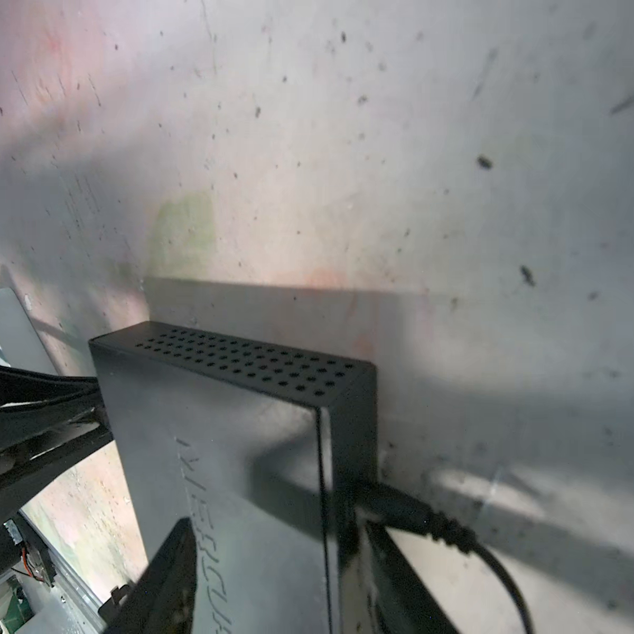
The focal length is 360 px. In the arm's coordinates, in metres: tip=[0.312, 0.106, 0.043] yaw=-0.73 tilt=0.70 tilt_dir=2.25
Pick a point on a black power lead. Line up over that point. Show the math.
Black power lead: at (385, 507)
Where the gripper would land: (265, 535)
Offset right in the image ≈ 0.026 m
Offset up in the image ≈ 0.015 m
Image right, in the arm's axes = (cos(yaw), sin(yaw)) = (cos(-0.73), sin(-0.73)) = (0.745, -0.667)
Image up, in the arm's axes = (-sin(yaw), cos(yaw)) = (0.667, 0.745)
Move = offset right · image right + offset up · image up = 0.026 · (0.745, -0.667) + 0.015 · (0.667, 0.745) = (0.029, -0.006) m
New position = tip + move = (0.312, 0.106) + (0.029, -0.006) = (0.341, 0.100) m
Length of the move = √(0.029² + (-0.006)²) = 0.030 m
Already lined up (within 0.02 m)? 0.030 ≥ 0.02, so no
